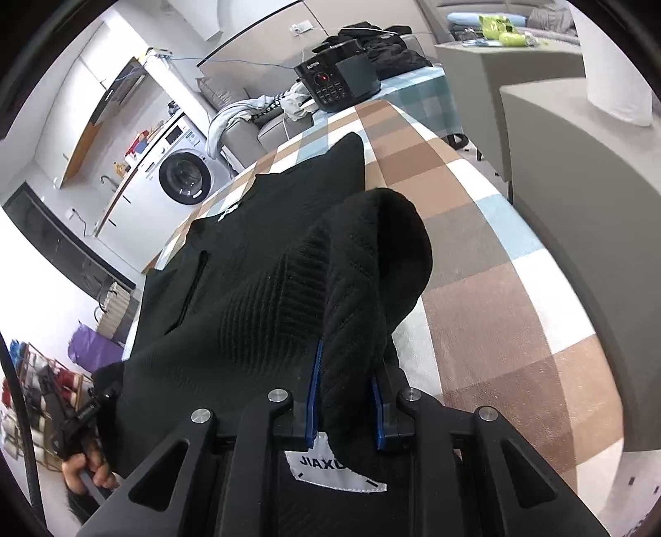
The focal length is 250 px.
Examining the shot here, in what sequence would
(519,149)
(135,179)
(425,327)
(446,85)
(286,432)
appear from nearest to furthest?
(286,432) → (425,327) → (519,149) → (446,85) → (135,179)

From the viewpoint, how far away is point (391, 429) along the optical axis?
0.069m

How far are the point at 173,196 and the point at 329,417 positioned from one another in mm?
2279

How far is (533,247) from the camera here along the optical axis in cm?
13.1

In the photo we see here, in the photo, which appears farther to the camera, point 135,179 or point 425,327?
point 135,179

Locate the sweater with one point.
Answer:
(256, 264)

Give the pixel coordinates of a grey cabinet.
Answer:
[587, 174]

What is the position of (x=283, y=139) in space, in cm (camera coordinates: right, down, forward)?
(-38.1, -96.8, 146.4)

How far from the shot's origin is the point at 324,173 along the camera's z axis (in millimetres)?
270

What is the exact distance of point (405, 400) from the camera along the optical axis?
3.09 inches

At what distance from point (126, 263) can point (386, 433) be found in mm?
3336

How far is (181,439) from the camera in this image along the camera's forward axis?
0.056 metres

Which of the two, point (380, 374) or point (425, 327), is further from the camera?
point (425, 327)

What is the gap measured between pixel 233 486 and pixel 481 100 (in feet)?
2.537

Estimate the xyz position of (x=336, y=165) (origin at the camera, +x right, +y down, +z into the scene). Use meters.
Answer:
(-0.004, -0.136, 0.266)

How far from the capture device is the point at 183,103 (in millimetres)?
1266

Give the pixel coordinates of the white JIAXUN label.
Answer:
(331, 471)

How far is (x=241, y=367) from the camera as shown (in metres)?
0.175

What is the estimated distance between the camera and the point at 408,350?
142 mm

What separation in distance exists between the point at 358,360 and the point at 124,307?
5.707 feet
